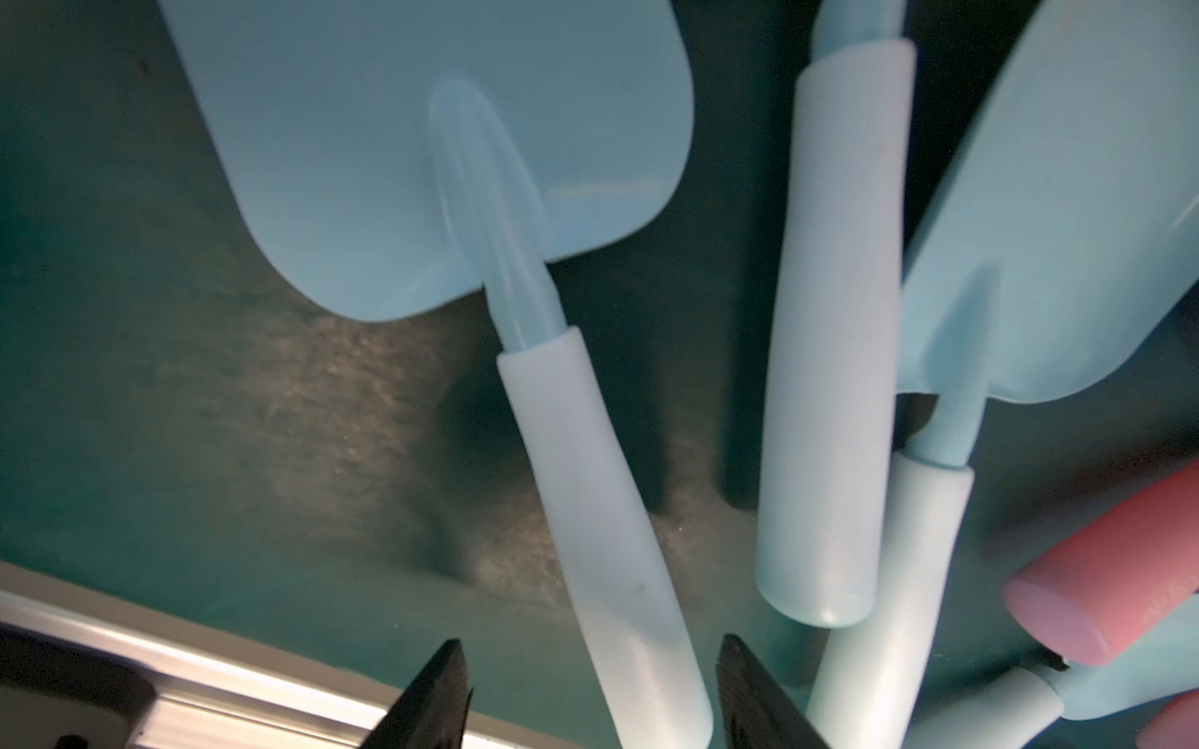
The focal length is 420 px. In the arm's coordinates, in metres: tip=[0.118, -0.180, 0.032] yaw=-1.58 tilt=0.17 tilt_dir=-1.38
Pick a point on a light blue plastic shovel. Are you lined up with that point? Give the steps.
Light blue plastic shovel: at (447, 144)
Going straight down, the gripper lands at: (594, 630)
Offset right in the picture: about -0.022 m
Offset up in the picture: about 0.092 m
Picture right, in the arm's axes = (cos(yaw), sin(yaw)) = (cos(-1.58), sin(-1.58)) = (-0.009, -1.000)
Picture up, in the arm's axes = (-sin(yaw), cos(yaw)) = (1.000, -0.009)
Move = offset right * picture right + offset up * picture up = -0.022 * (-0.009, -1.000) + 0.092 * (1.000, -0.009) = (0.092, 0.021) m
Goal = tip + move = (0.118, -0.180) + (0.092, 0.021) = (0.210, -0.159) m
Distance to move = sqrt(0.092^2 + 0.021^2) = 0.094 m
Lined up (within 0.02 m)? 0.094 >= 0.02, so no
